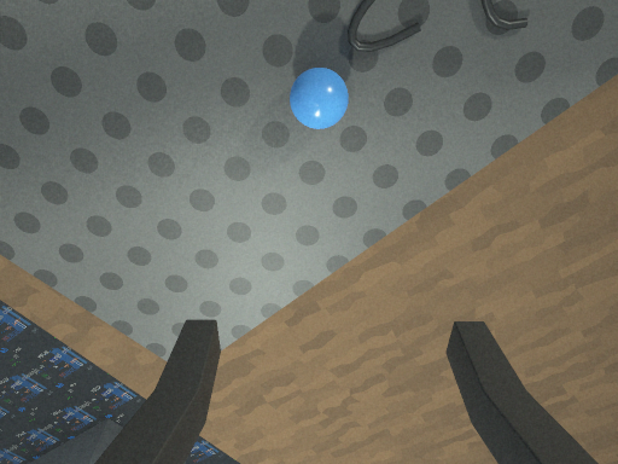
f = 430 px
(1) Find the distance between the ball at (319, 98) and the camera. (in mm)
Solution: about 271 mm
(2) I'm checking: the spot at (351, 349) further than 1000 mm from the camera?
Solution: no
(3) Quick one: depth of the spot at (579, 421) in mm?
Solution: about 521 mm
(4) For this image, determine the depth of the spot at (3, 48). (in mm)
Solution: about 289 mm
(5) Which one is deeper in the image, the spot at (569, 372) or the spot at (257, 139)?
Solution: the spot at (569, 372)
(6) Quick check: how far is the ball at (319, 98) from the spot at (257, 139) in mm?
Solution: about 72 mm
(7) How far into the scene is the spot at (613, 251), counting from the camera in mm?
Solution: about 389 mm
